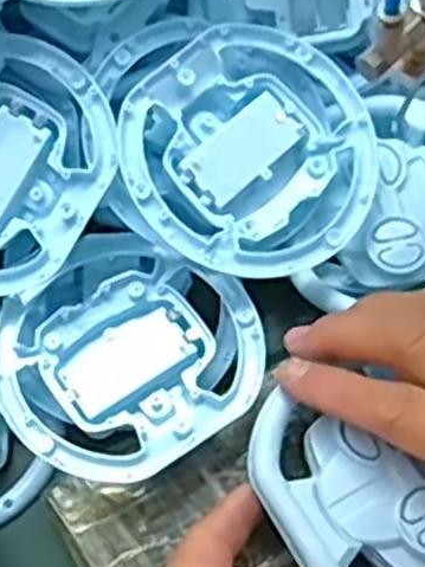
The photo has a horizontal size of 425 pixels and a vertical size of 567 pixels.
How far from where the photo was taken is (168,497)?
34.8 centimetres

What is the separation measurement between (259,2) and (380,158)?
83mm

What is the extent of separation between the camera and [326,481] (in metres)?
0.325

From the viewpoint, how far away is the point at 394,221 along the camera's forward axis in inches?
15.33

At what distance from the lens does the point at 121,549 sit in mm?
338

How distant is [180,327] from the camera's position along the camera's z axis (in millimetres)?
364

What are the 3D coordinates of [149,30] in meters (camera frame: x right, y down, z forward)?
(-0.027, -0.108, 0.386)

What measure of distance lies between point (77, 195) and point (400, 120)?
0.482 feet

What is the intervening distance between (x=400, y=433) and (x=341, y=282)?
0.340ft

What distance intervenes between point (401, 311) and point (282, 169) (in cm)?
9.7

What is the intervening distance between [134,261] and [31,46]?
9.8 centimetres

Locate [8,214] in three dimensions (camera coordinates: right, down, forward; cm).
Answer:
(-8.4, -2.8, 36.4)

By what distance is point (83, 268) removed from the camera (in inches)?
15.25

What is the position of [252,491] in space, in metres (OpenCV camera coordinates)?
(0.014, 0.076, 0.327)

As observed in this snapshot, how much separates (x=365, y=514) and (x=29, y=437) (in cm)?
12.6

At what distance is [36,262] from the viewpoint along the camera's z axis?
1.166 ft

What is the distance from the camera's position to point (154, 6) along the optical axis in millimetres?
396

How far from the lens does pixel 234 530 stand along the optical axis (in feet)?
1.027
